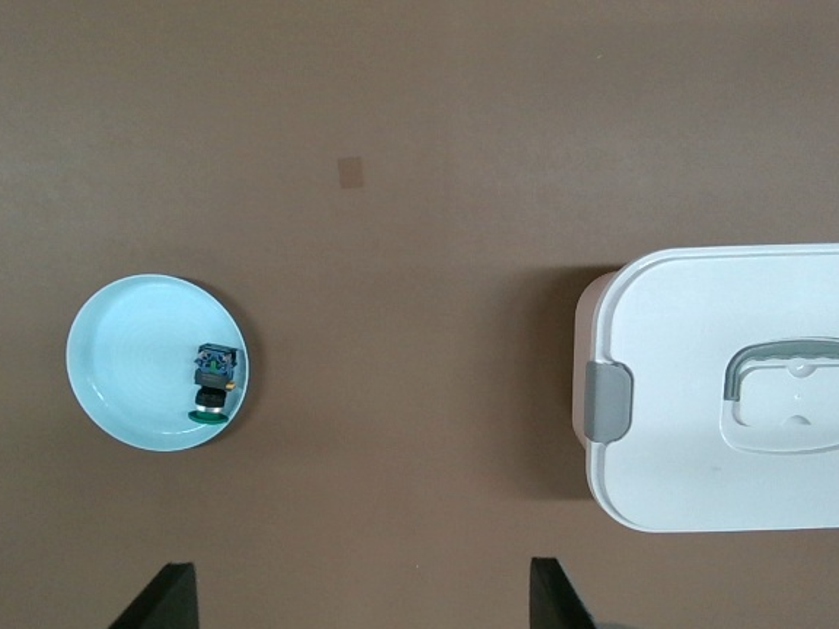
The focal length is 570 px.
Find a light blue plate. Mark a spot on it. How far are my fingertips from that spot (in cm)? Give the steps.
Where the fingertips would meet: at (366, 569), depth ≈ 16.4 cm
Light blue plate: at (137, 335), depth ≈ 58.6 cm
Ahead = object depth − fingertip depth = 58.6 − 16.4 = 42.2 cm
Right of the fingertips ≈ -26.5 cm
Down from the fingertips ≈ -8.3 cm
Distance = √(ahead² + right² + down²) = √(42.2² + (-26.5)² + (-8.3)²) = 50.5 cm
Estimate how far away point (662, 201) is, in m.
0.568
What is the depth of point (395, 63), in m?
0.538
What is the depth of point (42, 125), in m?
0.544
